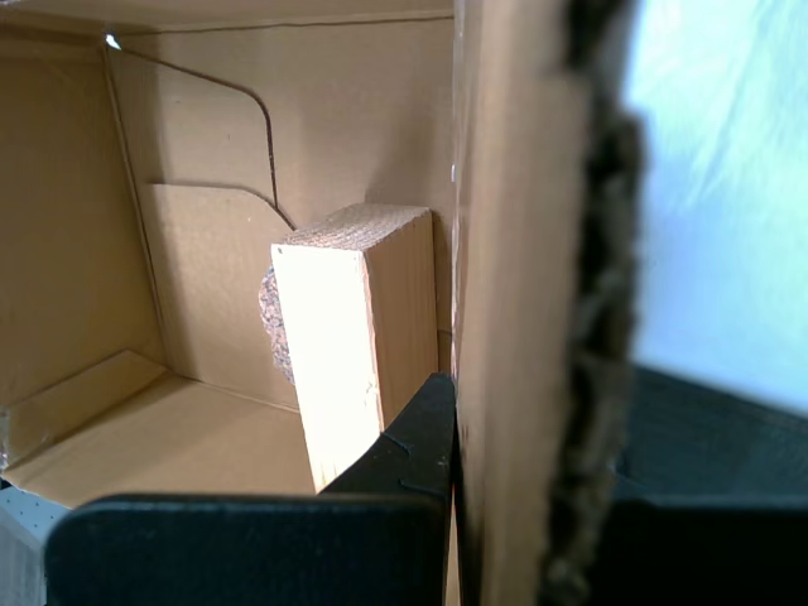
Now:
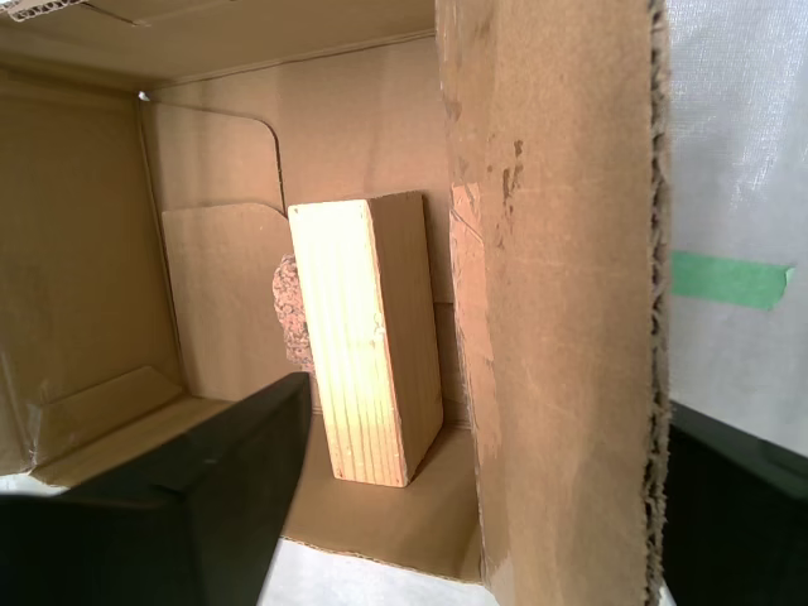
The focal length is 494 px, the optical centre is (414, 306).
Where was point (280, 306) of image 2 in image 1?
[267, 317]
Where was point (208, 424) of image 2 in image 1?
on the gripper
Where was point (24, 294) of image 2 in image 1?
out of view
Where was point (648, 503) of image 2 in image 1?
on the gripper
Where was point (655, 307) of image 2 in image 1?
moved
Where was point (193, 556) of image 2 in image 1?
on the gripper
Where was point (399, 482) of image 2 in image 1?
hidden
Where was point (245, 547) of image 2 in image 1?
on the gripper
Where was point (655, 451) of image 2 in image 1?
on the gripper
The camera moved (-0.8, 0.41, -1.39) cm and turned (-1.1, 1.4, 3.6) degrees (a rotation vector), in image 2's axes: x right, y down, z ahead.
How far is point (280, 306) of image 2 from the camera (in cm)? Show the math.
Same point in image 1: (267, 317)
Lens distortion: small
Corrected for the turn = (267, 317) rotated by (1.1, -1.4, -3.6) degrees = (255, 317)
Shift in x = 255 - 280 = -25 px
Pixels from centre = 255 - 414 = -159 px
Depth = (focal length * move right - pixels from centre * move ahead) / shift = (494 * (-0.8) - (-159) * (-1.39)) / (-25) = (-395.2 - 221.01) / (-25) = -616.21 / (-25) = 24.6 cm
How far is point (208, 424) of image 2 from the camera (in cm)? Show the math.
Same point in image 1: it moves with the camera, so can't triangulate
Depth ≈ 7.8 cm
